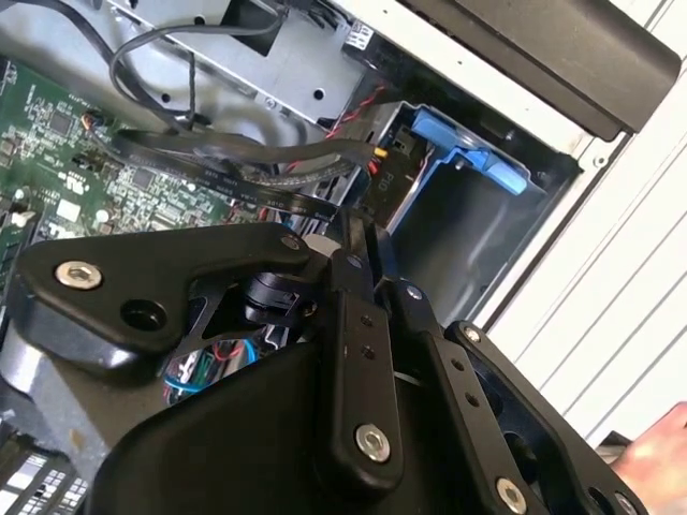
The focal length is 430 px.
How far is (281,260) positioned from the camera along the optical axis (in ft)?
0.34

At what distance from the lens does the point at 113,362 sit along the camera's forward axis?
0.213ft

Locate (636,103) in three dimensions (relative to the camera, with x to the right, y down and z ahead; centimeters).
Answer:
(9.9, -5.1, 14.1)

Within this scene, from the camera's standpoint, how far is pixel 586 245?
1.101 ft

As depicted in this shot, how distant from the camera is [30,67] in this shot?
273 mm

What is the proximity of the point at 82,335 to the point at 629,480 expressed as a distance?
68.4 cm

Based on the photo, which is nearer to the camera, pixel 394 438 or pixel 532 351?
pixel 394 438

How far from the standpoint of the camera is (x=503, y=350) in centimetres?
36.4

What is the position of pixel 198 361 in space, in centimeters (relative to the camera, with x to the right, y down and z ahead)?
(-10.3, 7.5, 30.3)

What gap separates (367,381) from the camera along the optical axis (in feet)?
0.25

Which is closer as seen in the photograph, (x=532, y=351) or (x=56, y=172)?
(x=56, y=172)

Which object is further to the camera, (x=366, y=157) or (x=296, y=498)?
(x=366, y=157)

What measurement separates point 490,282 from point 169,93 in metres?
0.24

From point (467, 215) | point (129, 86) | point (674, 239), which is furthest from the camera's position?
point (674, 239)

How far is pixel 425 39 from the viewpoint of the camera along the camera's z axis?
13.3 centimetres

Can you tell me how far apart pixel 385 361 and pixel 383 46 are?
12.2cm

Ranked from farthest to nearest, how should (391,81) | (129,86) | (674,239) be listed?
(674,239) → (129,86) → (391,81)

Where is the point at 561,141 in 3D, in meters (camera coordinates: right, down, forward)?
(0.076, -0.040, 0.146)

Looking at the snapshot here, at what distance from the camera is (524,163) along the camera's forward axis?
0.16 metres

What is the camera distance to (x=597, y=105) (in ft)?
0.46

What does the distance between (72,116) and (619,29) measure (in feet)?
0.98

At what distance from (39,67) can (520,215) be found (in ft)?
1.01

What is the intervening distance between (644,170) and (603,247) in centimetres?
6.4
